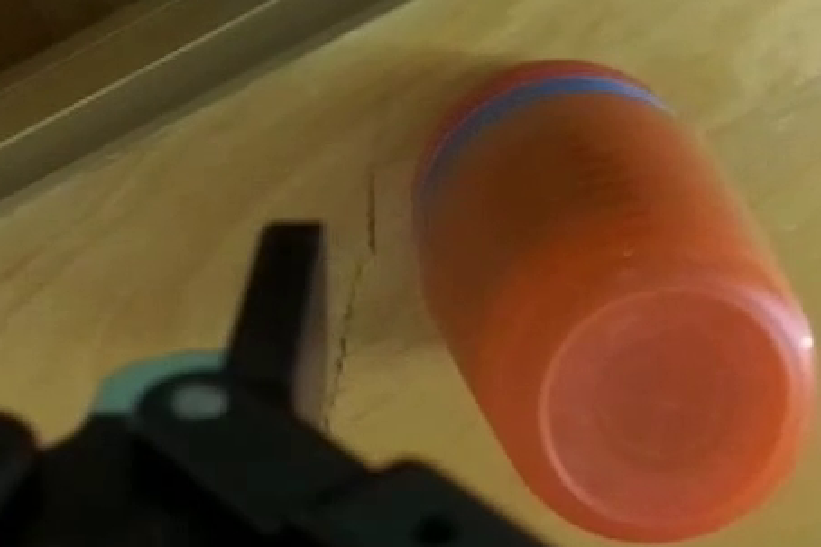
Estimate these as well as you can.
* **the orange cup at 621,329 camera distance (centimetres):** 23
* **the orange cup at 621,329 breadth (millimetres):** 62
